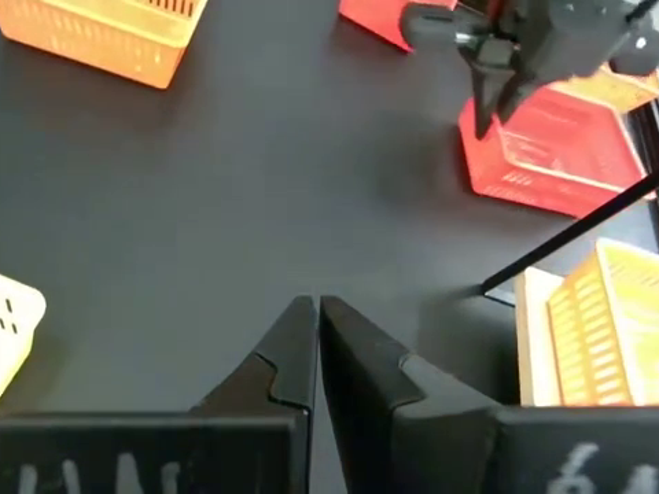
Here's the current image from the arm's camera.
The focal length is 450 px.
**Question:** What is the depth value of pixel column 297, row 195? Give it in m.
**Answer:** 0.342 meters.

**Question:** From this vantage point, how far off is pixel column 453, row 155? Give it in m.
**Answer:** 0.425 meters.

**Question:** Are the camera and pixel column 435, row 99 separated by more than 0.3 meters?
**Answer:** Yes.

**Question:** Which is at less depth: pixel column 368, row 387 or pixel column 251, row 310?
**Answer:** Pixel column 368, row 387.

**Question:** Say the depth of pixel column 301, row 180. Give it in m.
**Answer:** 0.349 meters.

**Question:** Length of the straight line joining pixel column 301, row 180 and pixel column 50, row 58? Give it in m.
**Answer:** 0.213 meters.

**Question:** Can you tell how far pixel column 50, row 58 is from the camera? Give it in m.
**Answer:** 0.320 meters.

